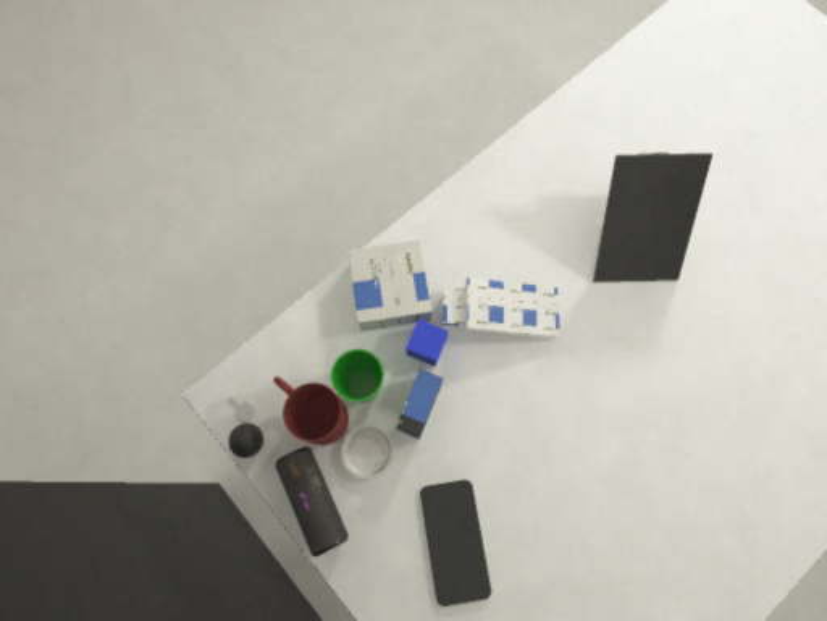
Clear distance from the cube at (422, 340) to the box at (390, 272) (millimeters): 7
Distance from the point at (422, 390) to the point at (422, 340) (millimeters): 74
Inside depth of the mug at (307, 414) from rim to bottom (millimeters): 92
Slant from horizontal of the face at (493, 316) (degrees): 14
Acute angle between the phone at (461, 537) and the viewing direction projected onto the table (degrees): 7
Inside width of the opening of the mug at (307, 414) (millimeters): 71
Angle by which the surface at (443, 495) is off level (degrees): 0
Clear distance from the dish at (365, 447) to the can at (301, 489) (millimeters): 32
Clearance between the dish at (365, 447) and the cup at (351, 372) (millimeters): 31
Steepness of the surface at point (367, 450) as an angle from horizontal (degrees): 0
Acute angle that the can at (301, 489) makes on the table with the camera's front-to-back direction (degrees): 24
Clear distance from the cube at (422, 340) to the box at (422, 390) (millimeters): 21
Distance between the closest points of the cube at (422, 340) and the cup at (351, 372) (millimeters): 46
